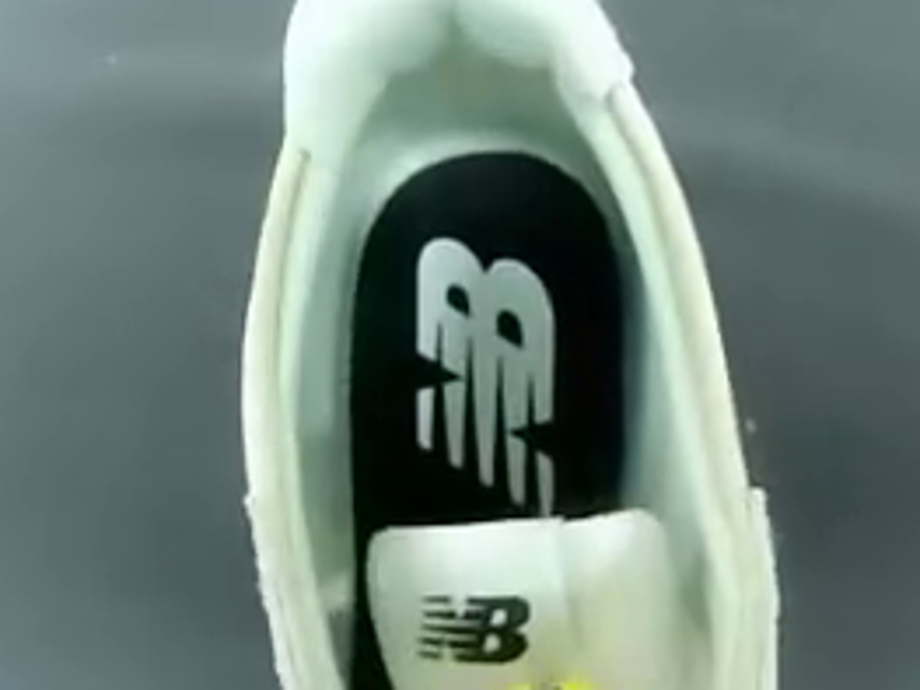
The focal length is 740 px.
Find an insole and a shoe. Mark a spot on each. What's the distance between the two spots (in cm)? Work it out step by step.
Insole: at (491, 299), depth: about 15.2 cm
Shoe: at (498, 485), depth: about 15.6 cm
Difference across the image: about 3.9 cm
Depth difference = 15.6 - 15.2 = 0.4 cm
Total distance = sqrt(difference across the image^2 + depth difference^2) = sqrt(3.9^2 + 0.4^2) = 3.9 cm
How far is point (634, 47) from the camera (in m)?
0.202
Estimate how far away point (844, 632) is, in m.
0.190
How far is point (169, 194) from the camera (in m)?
0.202
